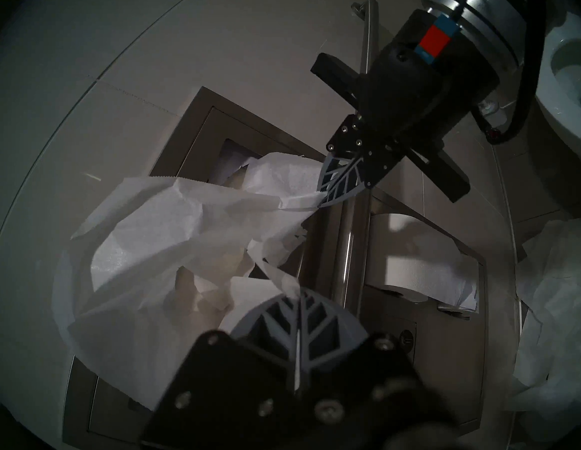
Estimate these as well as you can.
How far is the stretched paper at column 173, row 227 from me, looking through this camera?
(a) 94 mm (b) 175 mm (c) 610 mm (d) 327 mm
(b) 175 mm
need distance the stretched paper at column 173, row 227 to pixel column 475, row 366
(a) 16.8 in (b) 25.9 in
(b) 25.9 in
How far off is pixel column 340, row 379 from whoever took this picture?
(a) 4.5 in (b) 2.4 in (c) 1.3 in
(b) 2.4 in
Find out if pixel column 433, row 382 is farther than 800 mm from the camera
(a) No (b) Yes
(a) No
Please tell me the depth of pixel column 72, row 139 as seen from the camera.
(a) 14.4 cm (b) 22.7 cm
(b) 22.7 cm
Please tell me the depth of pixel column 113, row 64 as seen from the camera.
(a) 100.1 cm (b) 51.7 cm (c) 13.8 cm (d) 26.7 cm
(d) 26.7 cm
